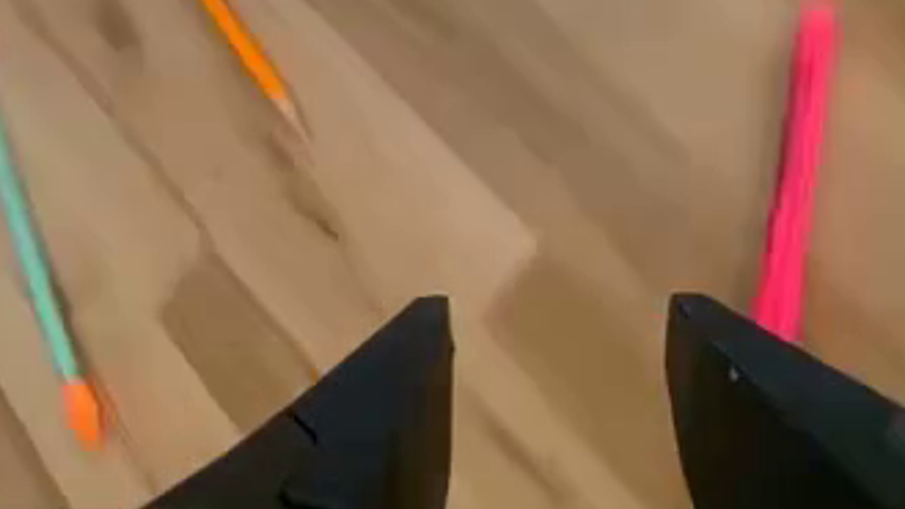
The camera is separated from the pink-red pen located at (790, 163) by 24.2 cm.
The side of the gripper that the pink-red pen located at (790, 163) is on is the right.
